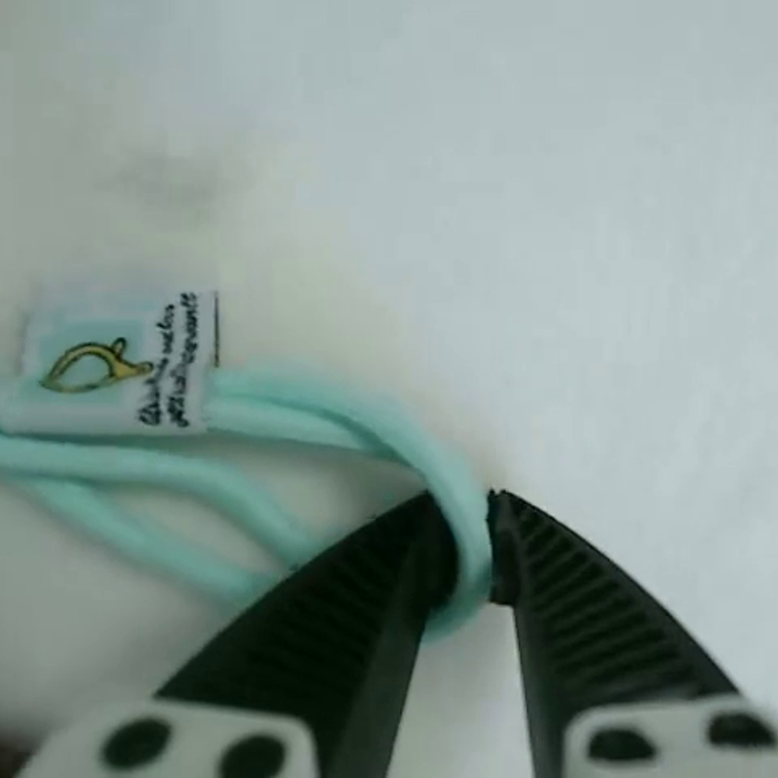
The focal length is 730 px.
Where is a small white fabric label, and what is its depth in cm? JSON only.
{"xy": [117, 357], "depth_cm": 13.2}
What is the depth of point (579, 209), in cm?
16.0
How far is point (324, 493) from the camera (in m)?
0.14
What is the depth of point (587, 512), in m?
0.16
